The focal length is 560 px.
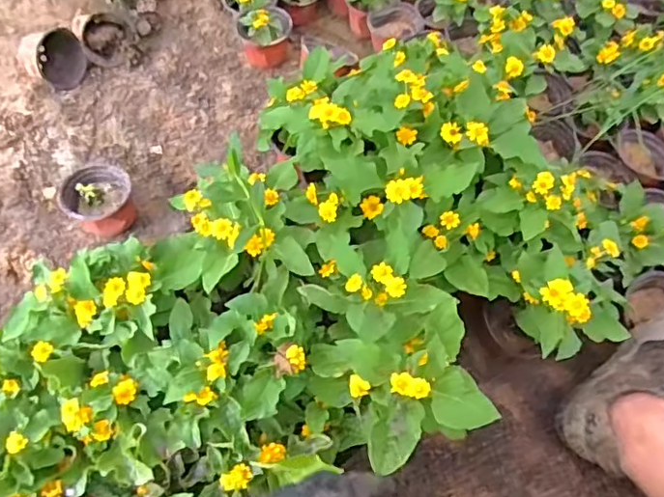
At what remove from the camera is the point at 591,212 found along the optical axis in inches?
28.46

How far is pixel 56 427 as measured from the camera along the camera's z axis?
0.555m

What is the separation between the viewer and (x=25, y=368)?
0.589 metres

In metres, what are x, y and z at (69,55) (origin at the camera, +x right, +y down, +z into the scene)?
(-0.480, -0.353, 1.020)

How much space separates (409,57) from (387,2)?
0.946ft

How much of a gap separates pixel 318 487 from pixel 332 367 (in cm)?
23.1

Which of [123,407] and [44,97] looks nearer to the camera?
[123,407]

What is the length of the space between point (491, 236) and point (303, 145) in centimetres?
24.1

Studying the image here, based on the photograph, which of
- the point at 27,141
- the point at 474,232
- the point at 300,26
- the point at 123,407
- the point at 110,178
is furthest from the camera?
the point at 300,26

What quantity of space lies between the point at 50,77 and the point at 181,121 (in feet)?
0.845

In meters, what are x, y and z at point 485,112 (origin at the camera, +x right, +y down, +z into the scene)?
(0.182, -0.161, 0.664)

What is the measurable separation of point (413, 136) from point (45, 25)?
32.89 inches

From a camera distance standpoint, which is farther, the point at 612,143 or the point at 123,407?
the point at 612,143

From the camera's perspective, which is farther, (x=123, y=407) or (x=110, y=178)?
(x=110, y=178)

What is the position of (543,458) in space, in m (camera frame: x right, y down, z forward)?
(0.248, 0.247, 0.665)

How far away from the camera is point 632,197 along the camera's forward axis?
0.710 meters

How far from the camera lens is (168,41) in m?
1.061

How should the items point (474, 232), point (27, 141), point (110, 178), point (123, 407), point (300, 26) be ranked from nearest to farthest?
point (123, 407) → point (474, 232) → point (110, 178) → point (27, 141) → point (300, 26)

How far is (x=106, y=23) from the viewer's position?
1.006 metres

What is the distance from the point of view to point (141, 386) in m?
0.585

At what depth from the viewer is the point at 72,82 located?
1000 mm

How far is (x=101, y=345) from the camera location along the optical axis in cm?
61.1

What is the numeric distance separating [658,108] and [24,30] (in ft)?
3.725
